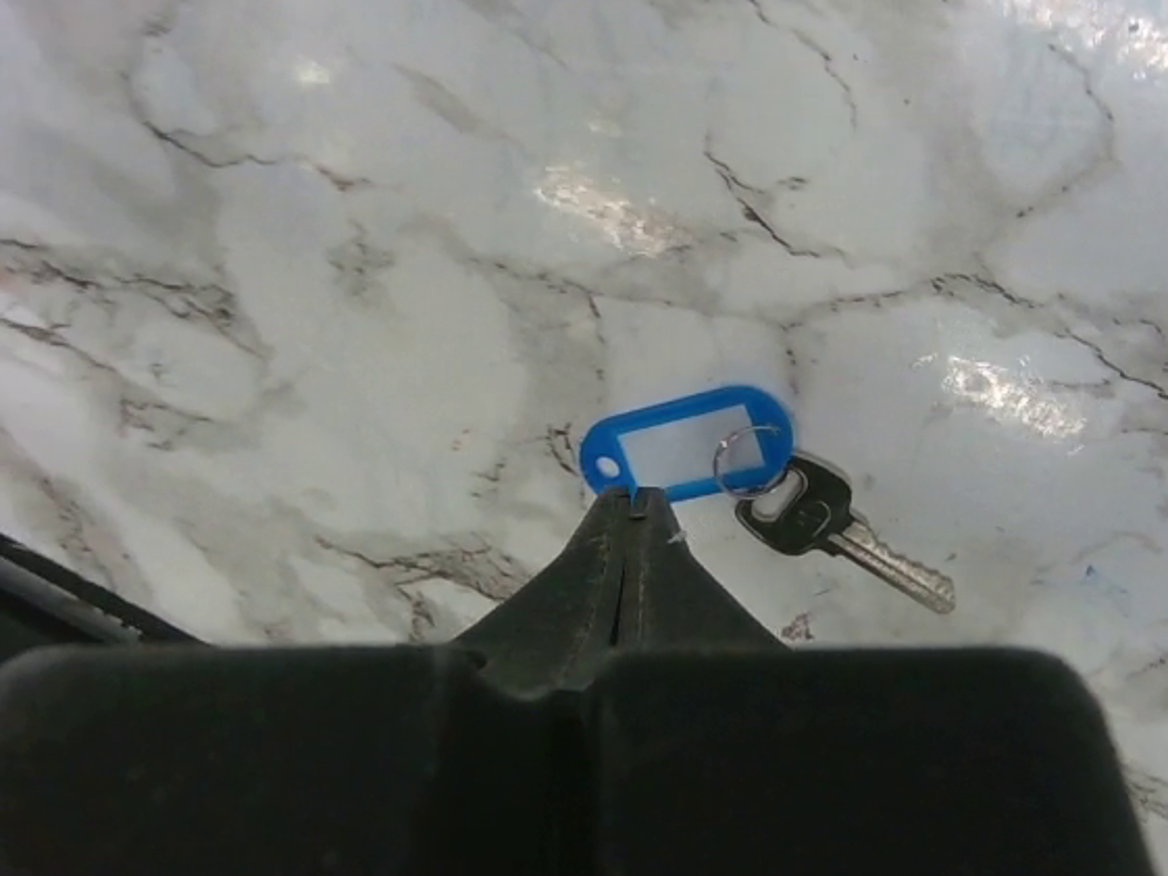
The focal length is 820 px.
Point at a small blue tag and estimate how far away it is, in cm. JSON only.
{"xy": [627, 450], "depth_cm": 18.3}
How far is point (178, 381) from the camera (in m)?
0.205
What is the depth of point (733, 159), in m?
0.152
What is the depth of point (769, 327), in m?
0.164
